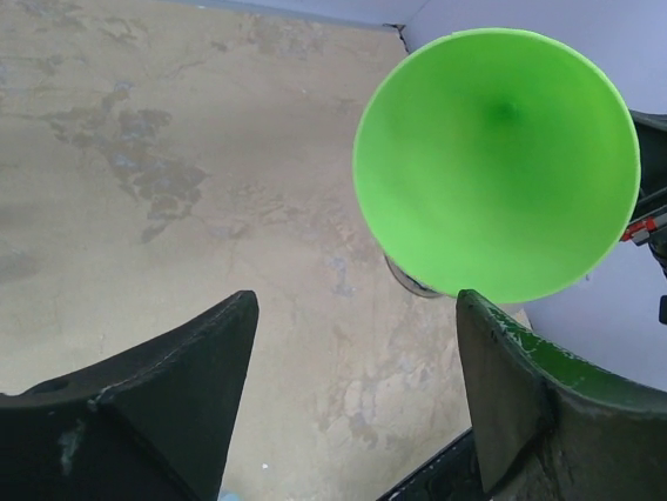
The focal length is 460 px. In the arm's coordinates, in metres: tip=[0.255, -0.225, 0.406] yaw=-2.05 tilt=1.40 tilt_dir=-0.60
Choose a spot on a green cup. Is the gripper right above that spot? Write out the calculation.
Green cup: pixel (548, 182)
Spot straight below the gripper: (133, 421)
Offset right in the image: about 0.068 m
Offset up in the image: about 0.052 m
Image right, in the arm's axes = (cos(yaw), sin(yaw)) = (cos(-2.05), sin(-2.05)) = (-0.461, -0.887)
Image up, in the arm's axes = (-sin(yaw), cos(yaw)) = (0.887, -0.461)
Move = offset right * image right + offset up * image up = 0.068 * (-0.461, -0.887) + 0.052 * (0.887, -0.461) = (0.015, -0.084) m
New position = tip + move = (0.255, -0.225) + (0.015, -0.084) = (0.270, -0.309) m
Distance to move = sqrt(0.015^2 + (-0.084)^2) = 0.085 m
Lined up (within 0.02 m)? 0.085 >= 0.02, so no
